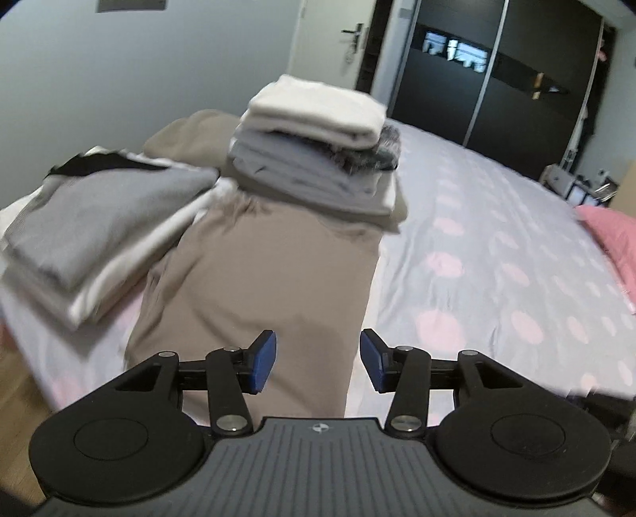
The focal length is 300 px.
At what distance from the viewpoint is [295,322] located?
0.250 meters

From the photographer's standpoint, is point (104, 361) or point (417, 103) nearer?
point (104, 361)

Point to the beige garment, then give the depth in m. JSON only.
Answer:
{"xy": [258, 286], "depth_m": 0.272}

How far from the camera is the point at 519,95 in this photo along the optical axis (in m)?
1.694

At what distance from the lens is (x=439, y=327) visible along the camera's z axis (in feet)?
1.136

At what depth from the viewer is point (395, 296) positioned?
0.372m

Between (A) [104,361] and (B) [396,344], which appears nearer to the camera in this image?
(A) [104,361]

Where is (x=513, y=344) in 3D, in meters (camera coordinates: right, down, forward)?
(0.274, 0.111, 0.348)

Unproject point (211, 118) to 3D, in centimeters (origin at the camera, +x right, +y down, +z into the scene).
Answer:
(-24.5, -33.2, 57.9)

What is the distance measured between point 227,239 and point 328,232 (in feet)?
0.415

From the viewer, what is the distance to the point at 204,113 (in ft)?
1.933

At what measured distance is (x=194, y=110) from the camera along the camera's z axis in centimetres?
154.2

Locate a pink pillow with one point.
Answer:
[612, 239]

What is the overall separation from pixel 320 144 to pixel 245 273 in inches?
8.82

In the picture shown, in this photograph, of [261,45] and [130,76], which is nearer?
[130,76]

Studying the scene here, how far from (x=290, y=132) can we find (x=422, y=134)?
1143 millimetres

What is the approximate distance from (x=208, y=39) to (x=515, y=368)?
6.562ft

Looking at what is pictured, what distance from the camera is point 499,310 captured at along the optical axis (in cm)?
39.7

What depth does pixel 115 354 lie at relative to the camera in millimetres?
237
